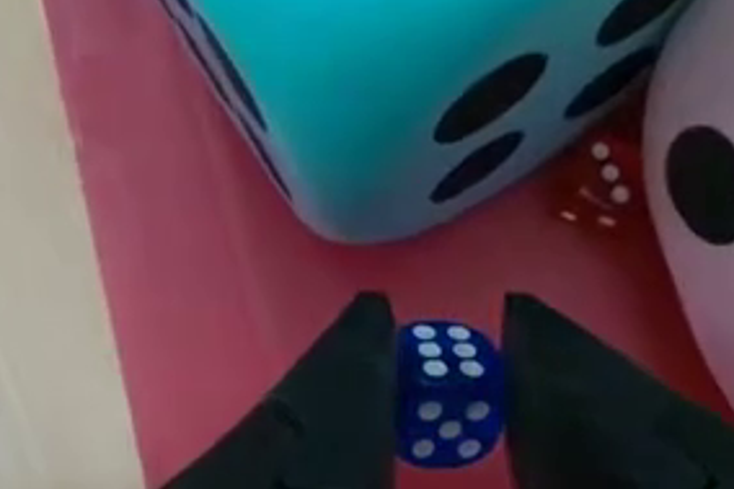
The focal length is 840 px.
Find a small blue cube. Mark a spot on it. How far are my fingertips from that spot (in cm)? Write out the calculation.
Where the fingertips would meet: at (458, 331), depth: about 10.9 cm
Small blue cube: at (450, 373), depth: about 9.9 cm
Forward = object depth - fingertip depth = 9.9 - 10.9 = -1.0 cm
Right of the fingertips: about -0.2 cm
Down from the fingertips: about 0.3 cm
Straight-line distance = sqrt(forward^2 + right^2 + down^2) = sqrt((-1.0)^2 + (-0.2)^2 + 0.3^2) = 1.1 cm
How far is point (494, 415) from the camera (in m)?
0.101
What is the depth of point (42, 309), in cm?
15.5
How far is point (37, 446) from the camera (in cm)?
14.7
